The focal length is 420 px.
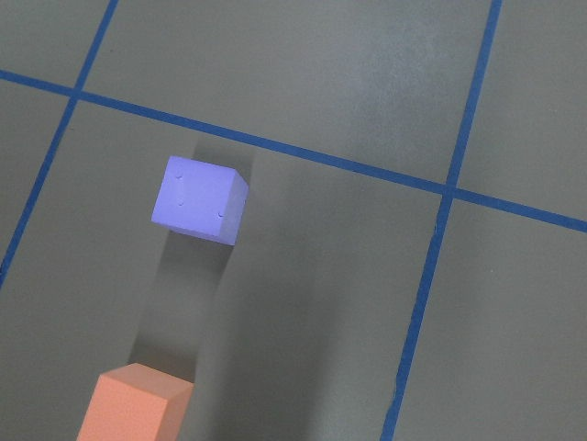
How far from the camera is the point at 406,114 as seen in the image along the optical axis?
1.379ft

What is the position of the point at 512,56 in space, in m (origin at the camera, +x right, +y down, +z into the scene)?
(0.218, -0.162, 0.422)

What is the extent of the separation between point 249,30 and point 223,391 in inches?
14.37

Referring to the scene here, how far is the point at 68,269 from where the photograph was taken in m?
0.421

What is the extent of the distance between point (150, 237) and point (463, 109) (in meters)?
0.333

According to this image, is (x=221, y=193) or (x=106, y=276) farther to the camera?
(x=106, y=276)

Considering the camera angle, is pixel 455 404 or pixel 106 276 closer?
pixel 455 404

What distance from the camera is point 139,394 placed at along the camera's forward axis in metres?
0.332

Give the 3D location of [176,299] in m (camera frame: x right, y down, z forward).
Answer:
(-0.112, 0.077, 0.406)

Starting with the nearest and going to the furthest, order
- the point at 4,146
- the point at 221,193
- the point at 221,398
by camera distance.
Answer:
1. the point at 221,193
2. the point at 221,398
3. the point at 4,146

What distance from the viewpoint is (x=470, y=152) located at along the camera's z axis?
16.06 inches

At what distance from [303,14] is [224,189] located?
22.4 cm

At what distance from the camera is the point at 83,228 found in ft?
1.403

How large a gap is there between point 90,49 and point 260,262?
30.4 centimetres

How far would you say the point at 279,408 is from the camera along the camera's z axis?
0.380 m

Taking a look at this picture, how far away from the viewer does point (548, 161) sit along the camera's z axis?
400 millimetres

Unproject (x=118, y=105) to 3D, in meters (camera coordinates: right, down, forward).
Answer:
(-0.186, -0.121, 0.450)

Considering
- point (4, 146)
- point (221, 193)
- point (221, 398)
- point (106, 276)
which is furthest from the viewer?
point (4, 146)

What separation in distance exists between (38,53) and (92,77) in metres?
0.073

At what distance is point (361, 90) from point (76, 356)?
0.382 metres

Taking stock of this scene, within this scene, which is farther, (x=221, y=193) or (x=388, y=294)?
(x=388, y=294)

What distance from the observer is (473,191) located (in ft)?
1.315

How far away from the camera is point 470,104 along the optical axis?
417 millimetres
